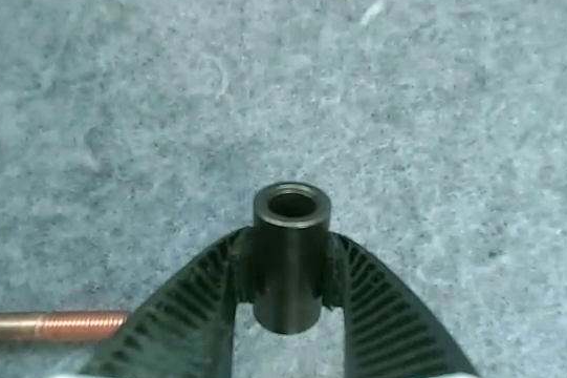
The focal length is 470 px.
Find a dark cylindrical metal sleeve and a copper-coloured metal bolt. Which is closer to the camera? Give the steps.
Dark cylindrical metal sleeve: at (292, 211), depth ~ 12.0 cm
Copper-coloured metal bolt: at (47, 327), depth ~ 15.4 cm
Compare the depths: 12.0 < 15.4
Answer: dark cylindrical metal sleeve
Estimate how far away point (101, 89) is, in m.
0.163
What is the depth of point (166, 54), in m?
0.161
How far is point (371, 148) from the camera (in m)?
0.154
